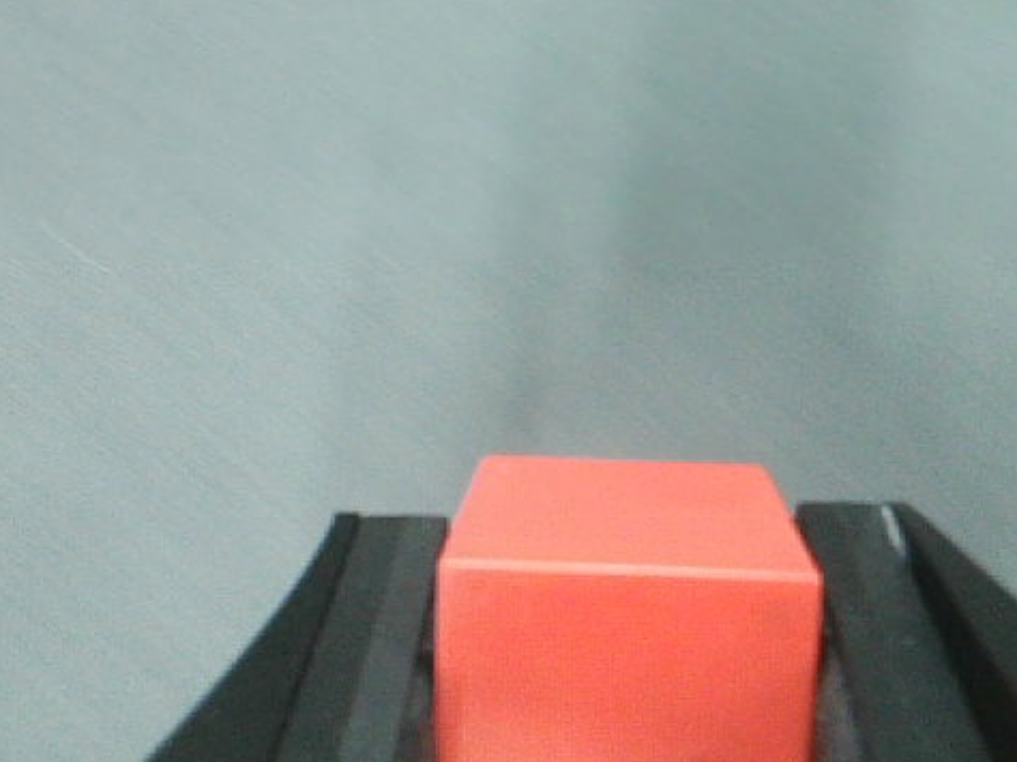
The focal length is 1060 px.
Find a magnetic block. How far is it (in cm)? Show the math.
Pixel: (631, 606)
Endpoints: (436, 650), (818, 650)
Size in pixels = 818 - 436 = 382 px
Real size ≈ 3.5 cm
Depth = focal length × real size / size in pixels = 1060 × 3.5 / 382 = 9.7 cm
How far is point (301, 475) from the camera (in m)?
0.232
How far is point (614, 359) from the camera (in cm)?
24.0
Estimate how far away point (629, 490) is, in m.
0.115
